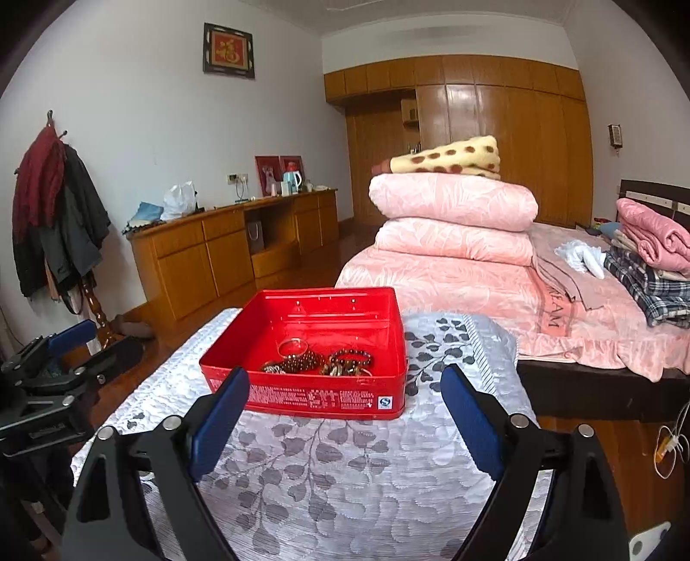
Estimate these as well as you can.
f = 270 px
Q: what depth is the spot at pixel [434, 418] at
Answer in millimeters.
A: Approximately 267 mm.
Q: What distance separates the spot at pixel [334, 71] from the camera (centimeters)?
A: About 291.2 cm.
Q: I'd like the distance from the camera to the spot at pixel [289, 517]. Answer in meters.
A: Maybe 0.170 m.
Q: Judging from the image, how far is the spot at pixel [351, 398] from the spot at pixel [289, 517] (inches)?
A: roughly 5.6 in
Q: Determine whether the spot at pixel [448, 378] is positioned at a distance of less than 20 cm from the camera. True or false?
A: true
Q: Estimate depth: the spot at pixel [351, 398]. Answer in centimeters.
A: It's roughly 26.6 cm from the lens.
